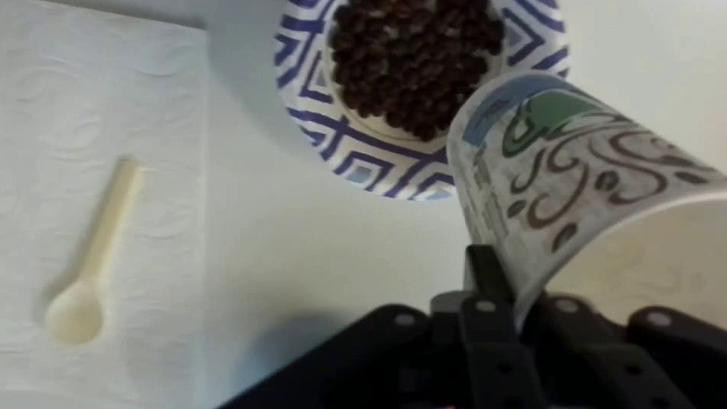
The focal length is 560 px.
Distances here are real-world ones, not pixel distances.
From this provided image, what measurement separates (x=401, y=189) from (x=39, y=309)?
10.41 inches

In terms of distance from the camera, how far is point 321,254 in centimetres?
37.7

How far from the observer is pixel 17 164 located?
342 millimetres

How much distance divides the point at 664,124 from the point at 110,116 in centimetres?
32.9

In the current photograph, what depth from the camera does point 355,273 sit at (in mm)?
384

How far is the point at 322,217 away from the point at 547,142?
22.2cm

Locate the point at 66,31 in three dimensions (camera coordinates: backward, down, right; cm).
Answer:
(-31.0, -9.1, -15.7)

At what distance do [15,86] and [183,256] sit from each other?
0.440ft

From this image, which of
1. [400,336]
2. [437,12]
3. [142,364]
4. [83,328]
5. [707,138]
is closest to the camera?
[400,336]

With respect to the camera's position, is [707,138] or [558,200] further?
[707,138]

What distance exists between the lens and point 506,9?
0.301 m

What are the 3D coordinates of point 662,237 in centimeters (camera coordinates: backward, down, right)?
(-17.6, 1.0, 9.6)

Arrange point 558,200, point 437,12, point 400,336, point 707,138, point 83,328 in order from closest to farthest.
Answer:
point 400,336 → point 558,200 → point 437,12 → point 707,138 → point 83,328

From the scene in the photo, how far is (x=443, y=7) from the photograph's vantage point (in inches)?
11.99

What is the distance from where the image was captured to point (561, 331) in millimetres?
116

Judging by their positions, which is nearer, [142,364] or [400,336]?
[400,336]

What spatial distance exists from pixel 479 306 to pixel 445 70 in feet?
0.725

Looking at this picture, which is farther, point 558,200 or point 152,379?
point 152,379

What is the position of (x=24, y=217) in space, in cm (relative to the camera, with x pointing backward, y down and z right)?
(-35.8, 0.8, -21.0)

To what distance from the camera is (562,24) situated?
282 mm

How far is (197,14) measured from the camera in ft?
1.008

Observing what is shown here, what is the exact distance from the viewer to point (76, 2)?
303 mm

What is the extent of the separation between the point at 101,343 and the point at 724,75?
1.452ft
